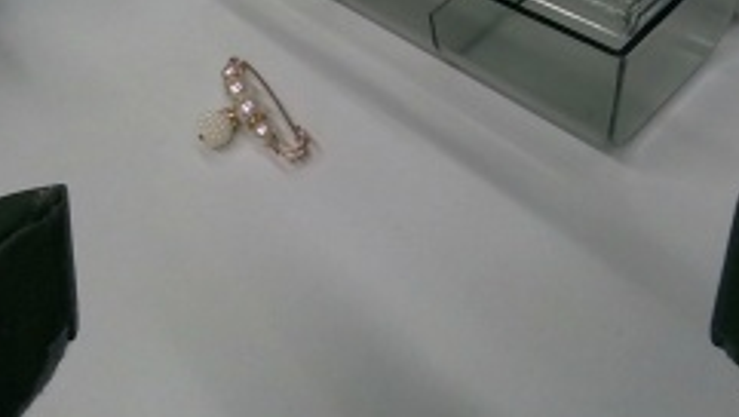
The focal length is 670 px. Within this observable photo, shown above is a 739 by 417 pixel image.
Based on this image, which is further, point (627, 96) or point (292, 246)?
point (292, 246)

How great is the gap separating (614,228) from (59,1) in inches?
9.69

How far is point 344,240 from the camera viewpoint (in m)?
0.190

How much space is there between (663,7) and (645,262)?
6.2cm

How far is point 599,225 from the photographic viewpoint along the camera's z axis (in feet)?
0.585

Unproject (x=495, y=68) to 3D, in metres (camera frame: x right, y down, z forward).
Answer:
(0.036, -0.041, 0.194)

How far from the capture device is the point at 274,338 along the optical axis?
178 mm

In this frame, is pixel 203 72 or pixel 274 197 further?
pixel 203 72

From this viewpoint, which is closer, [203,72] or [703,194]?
[703,194]

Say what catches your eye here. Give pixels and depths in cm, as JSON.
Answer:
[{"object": "brooch", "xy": [252, 114], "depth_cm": 21.3}]

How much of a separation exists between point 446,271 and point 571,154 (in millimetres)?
50

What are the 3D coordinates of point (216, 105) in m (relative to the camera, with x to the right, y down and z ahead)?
(-0.054, -0.036, 0.228)

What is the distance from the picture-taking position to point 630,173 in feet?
0.605

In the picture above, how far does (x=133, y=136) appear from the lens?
228 millimetres

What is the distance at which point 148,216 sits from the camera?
208 mm

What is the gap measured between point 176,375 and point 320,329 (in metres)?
0.040

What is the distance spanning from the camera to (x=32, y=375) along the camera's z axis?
0.232 feet

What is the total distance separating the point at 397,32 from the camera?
22.3 centimetres
